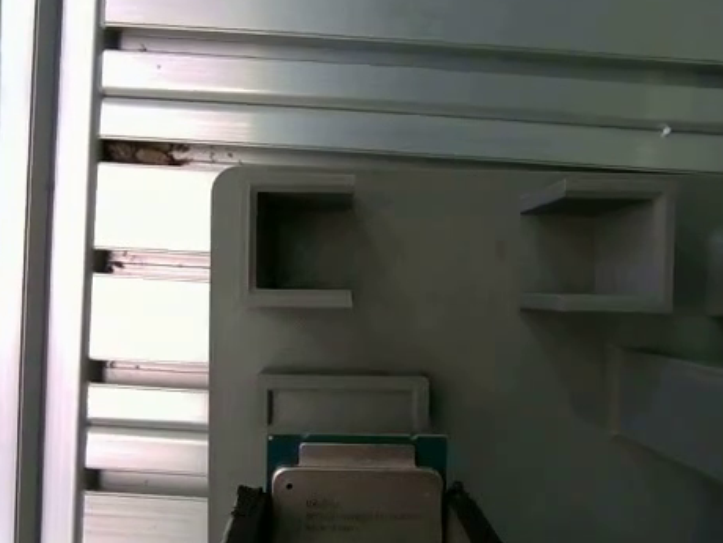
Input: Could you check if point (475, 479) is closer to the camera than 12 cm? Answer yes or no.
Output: no
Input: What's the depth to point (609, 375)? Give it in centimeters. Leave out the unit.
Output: 22.4
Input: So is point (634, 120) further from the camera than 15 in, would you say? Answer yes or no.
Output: no
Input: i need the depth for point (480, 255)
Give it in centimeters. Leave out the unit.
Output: 22.2
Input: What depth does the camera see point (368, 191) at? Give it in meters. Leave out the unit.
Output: 0.220
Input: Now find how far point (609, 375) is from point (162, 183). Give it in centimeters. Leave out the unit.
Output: 17.2
